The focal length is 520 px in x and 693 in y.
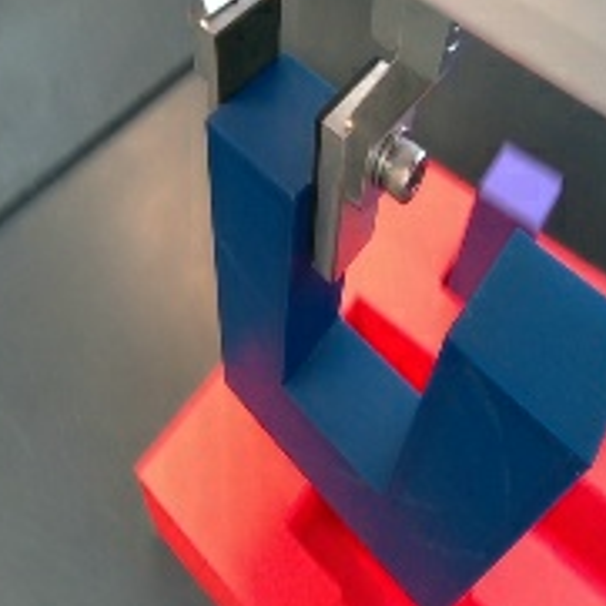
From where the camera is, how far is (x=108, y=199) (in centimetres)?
38.6

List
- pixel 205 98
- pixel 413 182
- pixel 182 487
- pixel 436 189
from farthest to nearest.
pixel 205 98, pixel 436 189, pixel 182 487, pixel 413 182

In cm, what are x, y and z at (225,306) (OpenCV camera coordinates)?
(-2.6, 0.1, 17.5)

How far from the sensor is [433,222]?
0.320 m

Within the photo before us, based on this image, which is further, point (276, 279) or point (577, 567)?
point (577, 567)

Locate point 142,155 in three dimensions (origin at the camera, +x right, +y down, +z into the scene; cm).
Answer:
(-12.9, -8.9, 41.1)

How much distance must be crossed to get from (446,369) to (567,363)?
2.3 centimetres

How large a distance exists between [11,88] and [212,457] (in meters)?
0.283

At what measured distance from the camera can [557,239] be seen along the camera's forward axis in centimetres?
39.2

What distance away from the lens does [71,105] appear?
1.313 ft

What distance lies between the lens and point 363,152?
4.52 inches

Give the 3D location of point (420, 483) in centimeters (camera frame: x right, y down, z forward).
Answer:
(3.2, 3.7, 14.4)

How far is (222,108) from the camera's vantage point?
0.134 meters

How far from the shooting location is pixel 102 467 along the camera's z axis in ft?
0.946

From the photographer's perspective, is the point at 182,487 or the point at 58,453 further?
the point at 58,453

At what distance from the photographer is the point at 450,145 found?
1.372 feet

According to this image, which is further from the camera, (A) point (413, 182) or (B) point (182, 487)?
(B) point (182, 487)

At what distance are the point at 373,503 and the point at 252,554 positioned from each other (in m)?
0.073

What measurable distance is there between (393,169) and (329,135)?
0.015 metres

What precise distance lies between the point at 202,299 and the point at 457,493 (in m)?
0.243

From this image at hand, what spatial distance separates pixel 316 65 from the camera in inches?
18.32

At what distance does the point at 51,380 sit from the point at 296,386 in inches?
8.02

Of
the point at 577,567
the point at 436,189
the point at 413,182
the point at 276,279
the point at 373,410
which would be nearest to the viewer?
the point at 413,182
